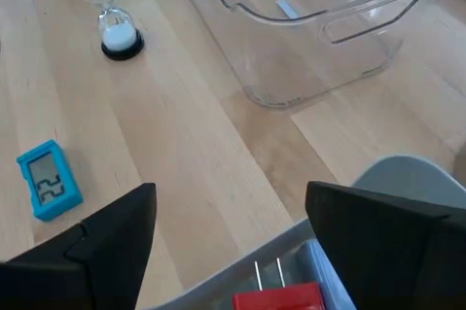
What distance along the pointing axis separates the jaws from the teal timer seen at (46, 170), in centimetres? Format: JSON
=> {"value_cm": 14.6}
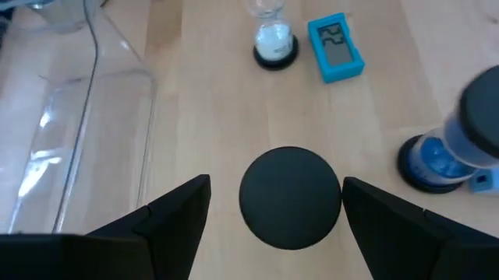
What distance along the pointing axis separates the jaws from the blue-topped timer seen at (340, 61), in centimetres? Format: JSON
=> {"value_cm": 14.1}
